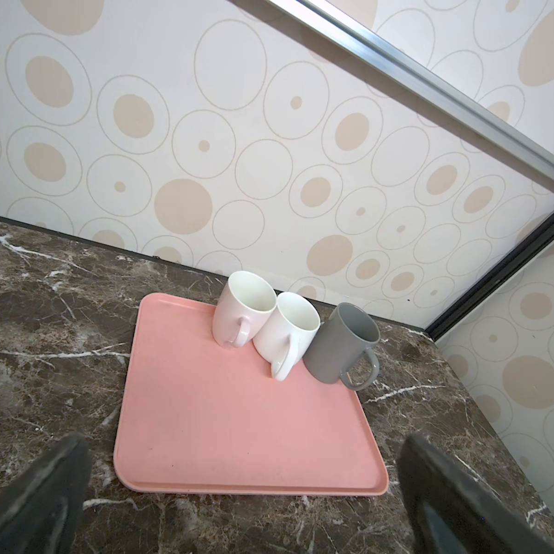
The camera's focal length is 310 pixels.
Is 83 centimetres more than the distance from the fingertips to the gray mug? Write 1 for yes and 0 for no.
1
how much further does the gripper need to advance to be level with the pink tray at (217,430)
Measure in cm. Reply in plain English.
About 21.1 centimetres.
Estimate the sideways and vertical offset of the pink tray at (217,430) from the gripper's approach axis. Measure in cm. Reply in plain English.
It's 2.9 centimetres left and 25.5 centimetres down.
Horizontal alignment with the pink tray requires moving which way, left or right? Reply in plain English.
Left, judging by the image.
